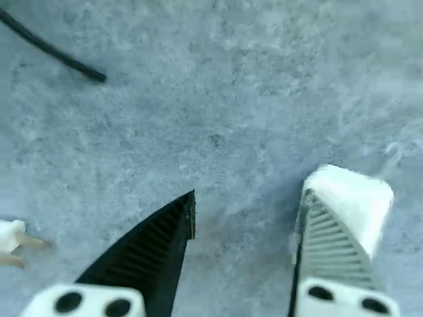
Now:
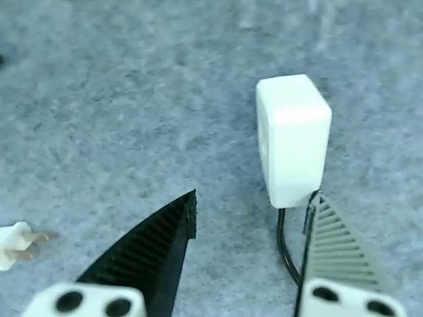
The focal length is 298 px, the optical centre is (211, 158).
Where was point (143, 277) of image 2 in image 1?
on the gripper
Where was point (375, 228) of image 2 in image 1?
out of view
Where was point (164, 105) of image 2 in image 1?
[215, 164]
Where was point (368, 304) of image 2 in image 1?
on the gripper
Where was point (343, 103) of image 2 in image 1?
hidden
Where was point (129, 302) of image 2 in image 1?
on the gripper
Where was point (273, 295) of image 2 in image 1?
out of view
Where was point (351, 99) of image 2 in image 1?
hidden
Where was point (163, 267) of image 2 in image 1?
on the gripper
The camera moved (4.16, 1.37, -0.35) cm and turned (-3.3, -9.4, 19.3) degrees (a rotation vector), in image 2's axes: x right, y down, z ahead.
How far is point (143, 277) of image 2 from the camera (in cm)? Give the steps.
In image 1: it moves with the camera, so can't triangulate
Depth ≈ 8.4 cm
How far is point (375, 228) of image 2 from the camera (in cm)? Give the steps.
In image 1: out of view, so can't triangulate
Depth ≈ 16.6 cm
